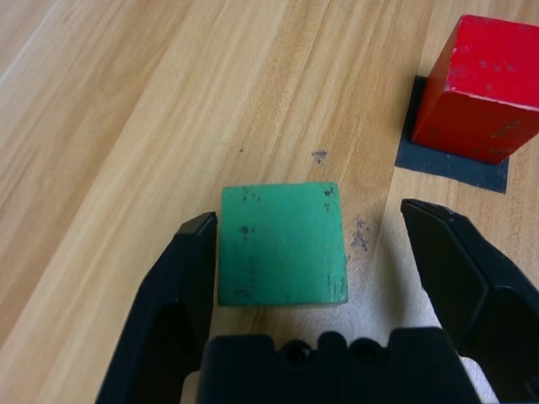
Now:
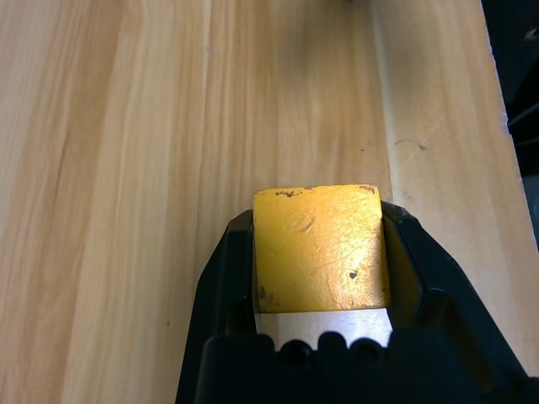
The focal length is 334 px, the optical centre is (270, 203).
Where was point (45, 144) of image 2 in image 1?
out of view
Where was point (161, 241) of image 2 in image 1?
[276, 71]
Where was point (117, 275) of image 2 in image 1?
[212, 92]
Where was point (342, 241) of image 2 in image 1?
moved
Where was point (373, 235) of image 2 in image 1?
moved
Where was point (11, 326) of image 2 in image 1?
[79, 110]
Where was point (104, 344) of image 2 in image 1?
[172, 159]
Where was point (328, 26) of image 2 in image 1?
out of view
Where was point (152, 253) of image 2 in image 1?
[260, 80]
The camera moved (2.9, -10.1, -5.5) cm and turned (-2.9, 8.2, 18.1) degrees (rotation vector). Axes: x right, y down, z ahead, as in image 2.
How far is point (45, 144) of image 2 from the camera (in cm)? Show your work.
Same point in image 1: out of view, so can't triangulate
Estimated depth ≈ 25.0 cm
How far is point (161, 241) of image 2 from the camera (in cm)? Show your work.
Same point in image 1: (276, 71)
Lens distortion: small
Without the rotation = (276, 71) rotated by (2.9, -8.2, -18.1) degrees = (183, 61)
Shift in y = 61 - 241 = -180 px
Pixels from centre = 61 - 203 = -142 px
Depth = (focal length × move down - pixels from centre × move ahead) / shift = (334 × (-10.1) - (-142) × (-5.5)) / (-180) = (-3373.4 - 781) / (-180) = -4154.4 / (-180) = 23.1 cm
